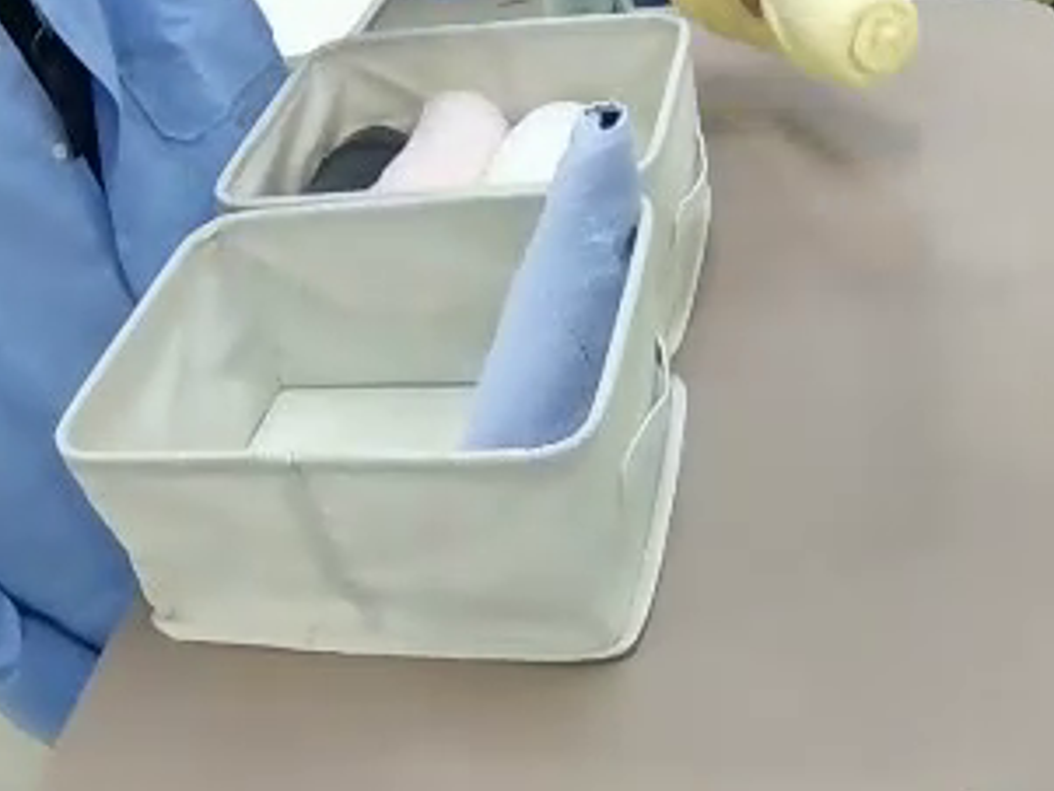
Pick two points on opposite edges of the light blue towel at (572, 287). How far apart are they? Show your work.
Physical size ≈ 5.4 cm
Edges: (520, 270), (620, 303)
Size in the image = √((620 − 520)² + (303 − 270)²) = 105 px
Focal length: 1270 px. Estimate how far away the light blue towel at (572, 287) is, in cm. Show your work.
Depth = focal length × physical size / size in the image = 1270 × 5.4 / 105 = 65.3 cm
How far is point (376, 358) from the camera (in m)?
0.80
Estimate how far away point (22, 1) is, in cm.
70.0
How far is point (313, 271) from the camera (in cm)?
76.4
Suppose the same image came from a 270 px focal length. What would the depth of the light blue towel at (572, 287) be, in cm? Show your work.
Depth = focal length × physical size / size in the image = 270 × 5.4 / 105 = 13.9 cm
